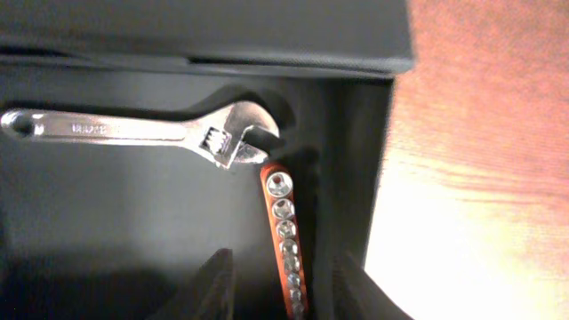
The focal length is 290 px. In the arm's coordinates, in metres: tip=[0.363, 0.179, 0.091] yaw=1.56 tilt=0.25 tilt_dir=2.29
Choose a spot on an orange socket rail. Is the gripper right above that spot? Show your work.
Orange socket rail: pixel (273, 172)
Where the gripper would land: (254, 172)
Error right in the image: about 0.011 m
Error up in the image: about 0.004 m
Image right, in the arm's axes = (cos(yaw), sin(yaw)) = (cos(1.56), sin(1.56)) = (0.011, 1.000)
Image up, in the arm's axes = (-sin(yaw), cos(yaw)) = (-1.000, 0.011)
Move = error right * image right + error up * image up = 0.011 * (0.011, 1.000) + 0.004 * (-1.000, 0.011) = (-0.004, 0.011) m
Target = tip + move = (0.363, 0.179) + (-0.004, 0.011) = (0.359, 0.190) m
Distance to move = sqrt((-0.004)^2 + 0.011^2) = 0.012 m
Lined up (within 0.02 m)? 0.012 < 0.02, so yes
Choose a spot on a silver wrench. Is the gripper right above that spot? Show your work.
Silver wrench: pixel (210, 134)
Where the gripper would land: (254, 172)
Error right in the image: about -0.026 m
Error up in the image: about 0.028 m
Image right, in the arm's axes = (cos(yaw), sin(yaw)) = (cos(1.56), sin(1.56)) = (0.011, 1.000)
Image up, in the arm's axes = (-sin(yaw), cos(yaw)) = (-1.000, 0.011)
Move = error right * image right + error up * image up = -0.026 * (0.011, 1.000) + 0.028 * (-1.000, 0.011) = (-0.028, -0.026) m
Target = tip + move = (0.363, 0.179) + (-0.028, -0.026) = (0.335, 0.153) m
Distance to move = sqrt((-0.028)^2 + (-0.026)^2) = 0.038 m
Lined up (within 0.02 m)? 0.038 >= 0.02, so no
